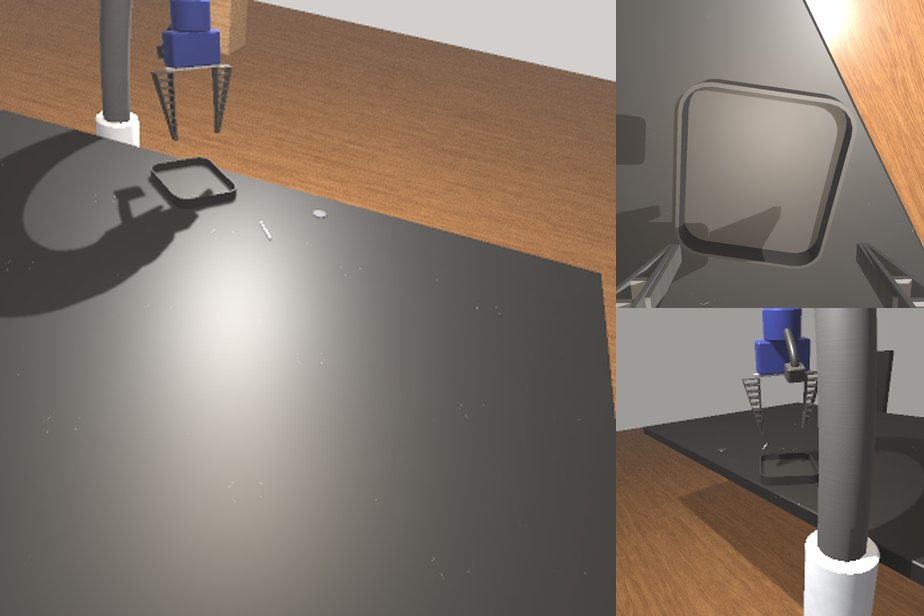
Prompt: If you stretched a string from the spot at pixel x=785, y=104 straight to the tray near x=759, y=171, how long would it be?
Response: 6.0 cm

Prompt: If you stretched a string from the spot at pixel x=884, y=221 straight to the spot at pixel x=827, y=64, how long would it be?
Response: 14.6 cm

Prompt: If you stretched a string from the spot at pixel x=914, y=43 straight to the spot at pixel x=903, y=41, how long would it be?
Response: 3.6 cm

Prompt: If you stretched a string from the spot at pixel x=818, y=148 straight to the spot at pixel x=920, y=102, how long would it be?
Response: 91.5 cm

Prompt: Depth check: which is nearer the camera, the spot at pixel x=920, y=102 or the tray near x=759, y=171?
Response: the tray near x=759, y=171

